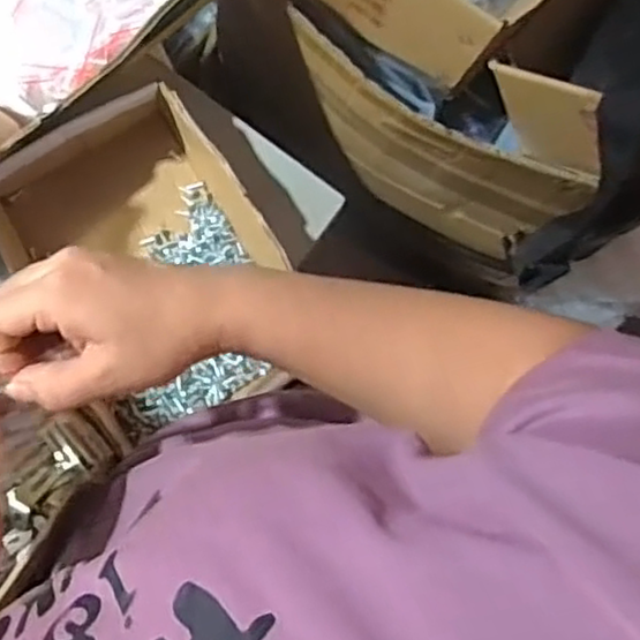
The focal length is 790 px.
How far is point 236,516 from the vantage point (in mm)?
304

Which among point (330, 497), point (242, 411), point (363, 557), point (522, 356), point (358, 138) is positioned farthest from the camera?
point (358, 138)

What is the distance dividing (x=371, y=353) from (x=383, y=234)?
0.566m

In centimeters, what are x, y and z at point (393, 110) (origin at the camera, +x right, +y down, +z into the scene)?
(5.7, -16.6, 62.1)

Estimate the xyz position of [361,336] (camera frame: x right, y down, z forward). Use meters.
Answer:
(0.018, 0.006, 0.399)

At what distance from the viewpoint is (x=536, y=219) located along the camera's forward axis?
2.332ft

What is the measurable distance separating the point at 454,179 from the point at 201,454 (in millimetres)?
423

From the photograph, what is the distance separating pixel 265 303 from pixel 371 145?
363 mm

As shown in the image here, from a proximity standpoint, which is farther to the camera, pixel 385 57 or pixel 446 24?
pixel 385 57

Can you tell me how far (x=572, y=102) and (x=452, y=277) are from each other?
412 millimetres

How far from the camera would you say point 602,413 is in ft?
0.988

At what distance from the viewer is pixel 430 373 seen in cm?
40.4

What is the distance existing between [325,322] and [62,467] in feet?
0.915

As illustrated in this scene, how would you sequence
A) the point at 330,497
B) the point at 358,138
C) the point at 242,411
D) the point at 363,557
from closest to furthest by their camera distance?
1. the point at 363,557
2. the point at 330,497
3. the point at 242,411
4. the point at 358,138

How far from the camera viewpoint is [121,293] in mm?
362

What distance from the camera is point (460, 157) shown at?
25.17 inches

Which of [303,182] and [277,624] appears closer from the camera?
[277,624]

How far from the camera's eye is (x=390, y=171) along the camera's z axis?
0.738m

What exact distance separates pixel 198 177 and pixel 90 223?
0.096 meters

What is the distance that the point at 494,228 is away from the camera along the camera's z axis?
0.765 m

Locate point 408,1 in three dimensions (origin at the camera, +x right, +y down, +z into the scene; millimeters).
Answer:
(67, -239, 582)

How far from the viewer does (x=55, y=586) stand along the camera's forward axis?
34.5 centimetres

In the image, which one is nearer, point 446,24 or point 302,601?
point 302,601
